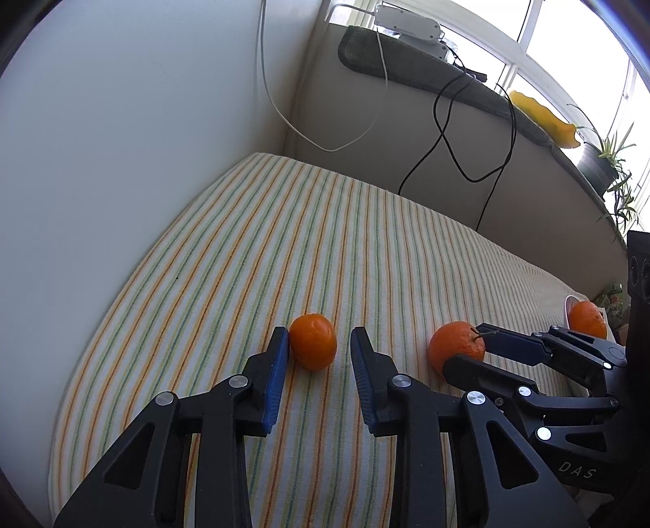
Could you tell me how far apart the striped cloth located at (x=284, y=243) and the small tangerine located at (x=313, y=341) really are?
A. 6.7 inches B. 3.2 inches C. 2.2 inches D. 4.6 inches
B
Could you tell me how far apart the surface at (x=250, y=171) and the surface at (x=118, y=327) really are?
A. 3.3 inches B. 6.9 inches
B
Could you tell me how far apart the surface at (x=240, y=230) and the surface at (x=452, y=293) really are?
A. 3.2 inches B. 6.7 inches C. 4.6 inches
B
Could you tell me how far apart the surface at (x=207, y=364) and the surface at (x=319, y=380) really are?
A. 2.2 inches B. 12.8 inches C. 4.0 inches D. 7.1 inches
A
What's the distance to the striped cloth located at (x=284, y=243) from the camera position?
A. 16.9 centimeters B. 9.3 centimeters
A
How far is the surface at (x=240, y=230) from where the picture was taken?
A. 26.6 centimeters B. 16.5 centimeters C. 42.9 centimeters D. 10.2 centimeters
B
